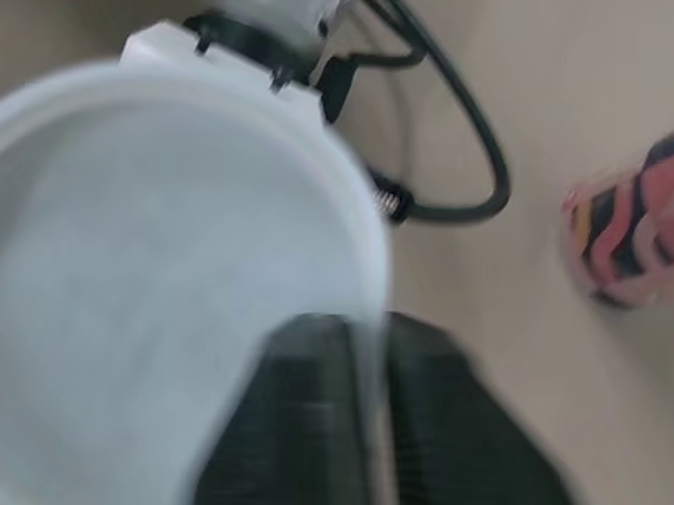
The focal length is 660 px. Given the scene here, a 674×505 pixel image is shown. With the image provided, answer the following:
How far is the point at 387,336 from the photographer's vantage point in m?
0.089

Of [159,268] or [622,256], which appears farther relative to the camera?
[622,256]

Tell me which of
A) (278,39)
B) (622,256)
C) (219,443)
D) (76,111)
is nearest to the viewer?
(219,443)

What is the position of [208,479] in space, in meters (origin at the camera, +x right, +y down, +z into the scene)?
(-0.013, 0.022, 0.062)

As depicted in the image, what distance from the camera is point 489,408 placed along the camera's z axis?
7.2 cm

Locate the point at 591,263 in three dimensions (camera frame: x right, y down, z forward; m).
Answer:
(0.114, 0.005, 0.301)

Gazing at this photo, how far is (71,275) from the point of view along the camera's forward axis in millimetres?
98

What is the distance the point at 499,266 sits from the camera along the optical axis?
0.300m

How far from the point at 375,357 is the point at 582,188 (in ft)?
0.806

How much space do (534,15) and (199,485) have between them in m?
0.340

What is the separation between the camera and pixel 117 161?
0.097 m

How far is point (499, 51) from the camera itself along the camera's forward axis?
0.332 meters

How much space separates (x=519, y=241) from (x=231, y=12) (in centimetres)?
17.0

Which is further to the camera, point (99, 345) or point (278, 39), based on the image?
point (278, 39)

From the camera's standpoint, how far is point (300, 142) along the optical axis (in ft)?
0.319

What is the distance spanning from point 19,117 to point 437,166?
23.1 centimetres

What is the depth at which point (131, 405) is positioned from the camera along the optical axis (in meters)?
0.098

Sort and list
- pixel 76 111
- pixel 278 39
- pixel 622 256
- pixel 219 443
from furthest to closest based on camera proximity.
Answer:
pixel 622 256 > pixel 278 39 > pixel 76 111 > pixel 219 443

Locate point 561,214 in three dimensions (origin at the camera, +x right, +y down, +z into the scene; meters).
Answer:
(0.105, -0.017, 0.317)

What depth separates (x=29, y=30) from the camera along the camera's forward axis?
0.810 ft

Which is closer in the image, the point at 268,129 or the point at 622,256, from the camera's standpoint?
the point at 268,129

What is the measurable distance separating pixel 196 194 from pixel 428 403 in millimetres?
52

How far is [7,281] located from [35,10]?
0.198m
